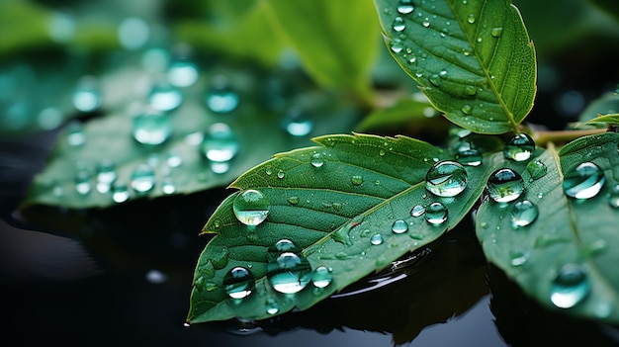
**Question:** the depth at the small water bead near [570, 286]? A rough figure will do.
**Answer:** 4 in

**Question:** 0.3 in: is the green leaf near [326, 217] wider than that? True or false?
**Answer:** true

